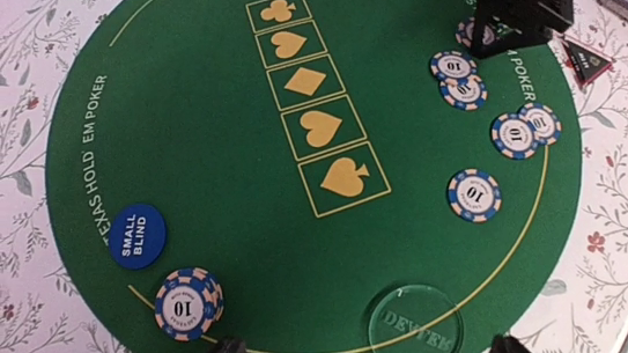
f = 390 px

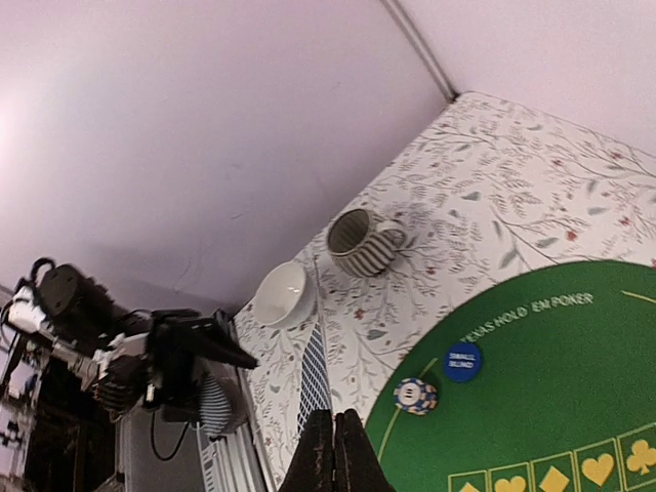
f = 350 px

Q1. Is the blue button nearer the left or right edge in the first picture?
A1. Left.

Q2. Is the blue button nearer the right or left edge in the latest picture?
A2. Right.

